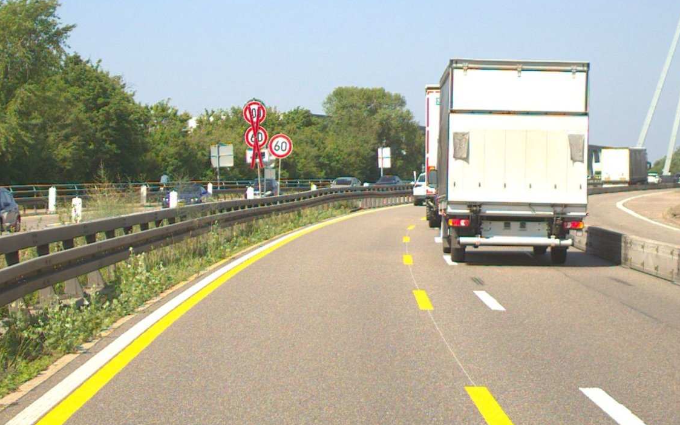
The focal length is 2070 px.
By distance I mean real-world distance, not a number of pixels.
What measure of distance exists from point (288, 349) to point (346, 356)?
78cm

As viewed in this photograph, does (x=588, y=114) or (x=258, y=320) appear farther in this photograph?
(x=588, y=114)

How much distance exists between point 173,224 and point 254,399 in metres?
19.8

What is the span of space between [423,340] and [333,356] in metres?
1.89

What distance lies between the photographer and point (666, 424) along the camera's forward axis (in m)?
12.6

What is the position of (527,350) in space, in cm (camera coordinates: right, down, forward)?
(162, 117, 1786)

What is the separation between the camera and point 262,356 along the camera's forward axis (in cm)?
1687

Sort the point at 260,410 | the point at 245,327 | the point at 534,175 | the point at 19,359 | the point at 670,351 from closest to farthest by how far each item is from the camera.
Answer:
the point at 260,410 < the point at 19,359 < the point at 670,351 < the point at 245,327 < the point at 534,175

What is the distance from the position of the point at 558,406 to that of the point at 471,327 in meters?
6.81

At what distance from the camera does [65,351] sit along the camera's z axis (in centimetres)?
1682

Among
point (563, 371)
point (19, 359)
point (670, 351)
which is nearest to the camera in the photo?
point (19, 359)

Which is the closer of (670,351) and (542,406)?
(542,406)

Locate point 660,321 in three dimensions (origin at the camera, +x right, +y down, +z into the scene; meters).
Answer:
(3.27, 1.11, 21.16)

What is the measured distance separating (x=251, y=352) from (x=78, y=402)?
156 inches

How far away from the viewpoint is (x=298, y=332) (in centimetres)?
1946

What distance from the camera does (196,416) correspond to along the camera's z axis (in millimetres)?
12788

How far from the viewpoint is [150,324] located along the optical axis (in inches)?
789

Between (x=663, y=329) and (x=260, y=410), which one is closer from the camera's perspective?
(x=260, y=410)

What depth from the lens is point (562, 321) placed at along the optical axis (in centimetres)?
2101

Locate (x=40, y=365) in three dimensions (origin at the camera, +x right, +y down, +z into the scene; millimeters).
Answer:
(-2201, 1117, 15223)

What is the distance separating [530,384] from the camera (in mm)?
14948

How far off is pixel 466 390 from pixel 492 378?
3.10 ft

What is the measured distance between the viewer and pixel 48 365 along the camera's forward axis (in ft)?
49.9
